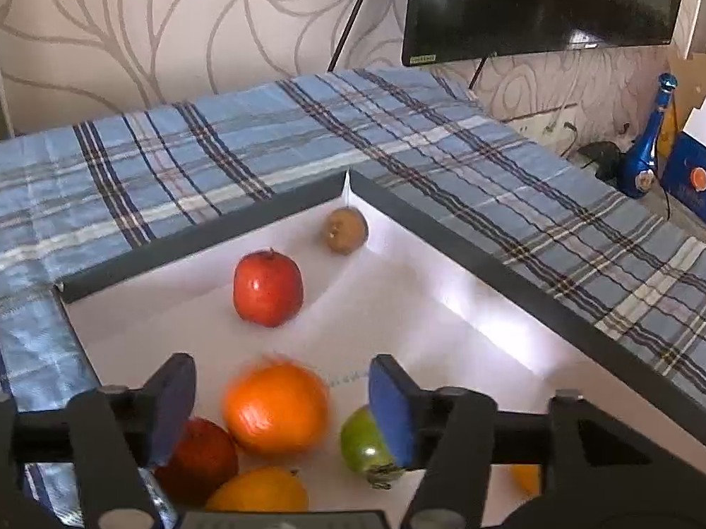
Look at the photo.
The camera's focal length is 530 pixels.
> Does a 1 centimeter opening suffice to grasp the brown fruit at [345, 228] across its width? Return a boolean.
false
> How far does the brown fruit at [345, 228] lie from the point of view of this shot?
11.3 inches or so.
